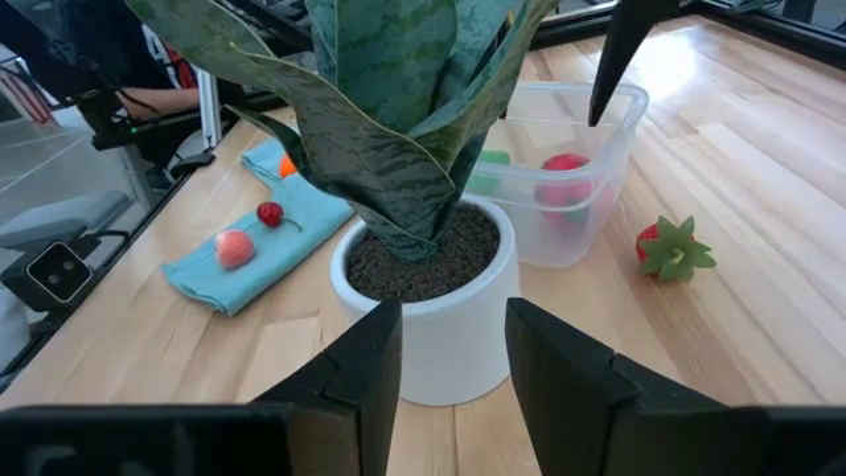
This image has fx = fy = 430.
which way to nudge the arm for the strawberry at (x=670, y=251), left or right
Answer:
Right.
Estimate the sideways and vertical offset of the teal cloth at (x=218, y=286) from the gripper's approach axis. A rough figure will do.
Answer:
Left 7 in / down 4 in.
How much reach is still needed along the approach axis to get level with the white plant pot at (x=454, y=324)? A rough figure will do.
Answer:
3 in.
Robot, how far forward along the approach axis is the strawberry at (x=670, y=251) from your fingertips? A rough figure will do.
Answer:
5 in.
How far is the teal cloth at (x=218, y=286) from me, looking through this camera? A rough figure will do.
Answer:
14 in.
